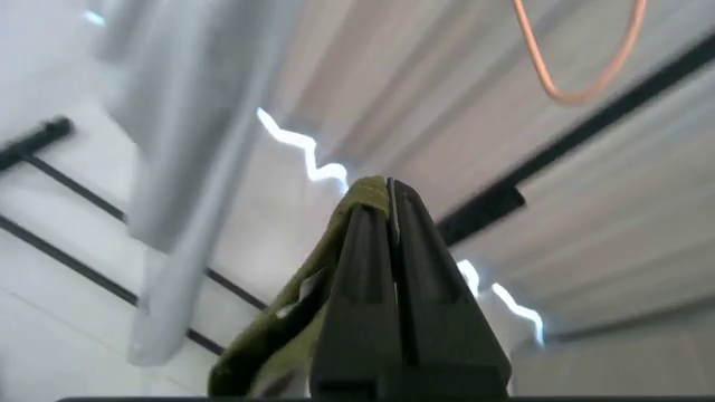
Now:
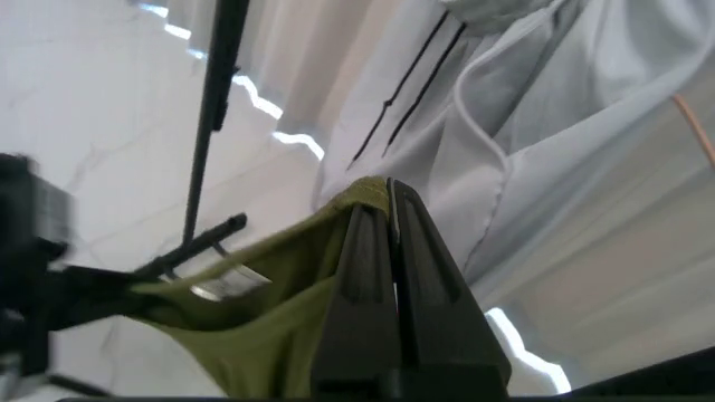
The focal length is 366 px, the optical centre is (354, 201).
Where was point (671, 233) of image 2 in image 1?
[518, 95]
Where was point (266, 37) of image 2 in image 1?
out of view
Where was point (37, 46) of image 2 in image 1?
out of view
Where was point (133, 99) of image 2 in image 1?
out of view
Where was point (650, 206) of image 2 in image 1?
[501, 68]
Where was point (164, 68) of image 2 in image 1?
out of view
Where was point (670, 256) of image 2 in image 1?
[518, 117]
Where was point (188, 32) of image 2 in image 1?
out of view
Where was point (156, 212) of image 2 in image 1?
out of view
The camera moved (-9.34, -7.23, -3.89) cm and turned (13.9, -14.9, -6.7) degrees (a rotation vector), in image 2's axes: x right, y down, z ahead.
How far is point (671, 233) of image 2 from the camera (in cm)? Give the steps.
Same point in image 1: (518, 95)
Lens distortion: too large to triangulate
Depth by eye ~ 85.9 cm
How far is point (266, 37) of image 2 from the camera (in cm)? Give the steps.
Same point in image 1: out of view, so can't triangulate
Depth by eye ~ 135.8 cm
